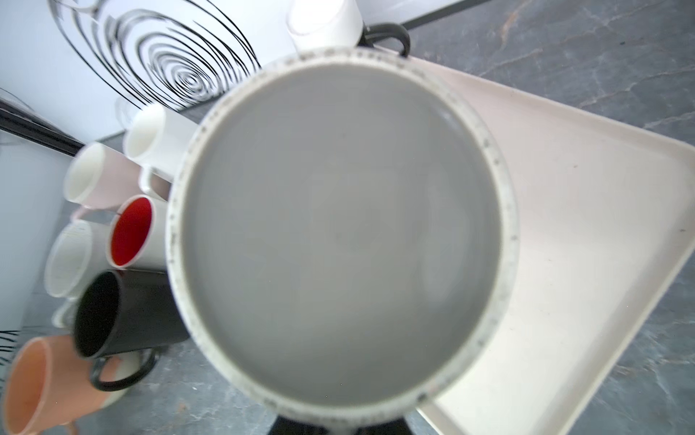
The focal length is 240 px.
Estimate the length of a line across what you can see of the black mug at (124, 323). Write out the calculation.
Physical size: about 13.2 cm
Opposite edges: (106, 271), (144, 376)
Size in pixels = sqrt((144 - 106)^2 + (376 - 271)^2) = 112 px
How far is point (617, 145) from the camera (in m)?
0.20
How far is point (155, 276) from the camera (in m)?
0.29
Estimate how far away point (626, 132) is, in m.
0.19
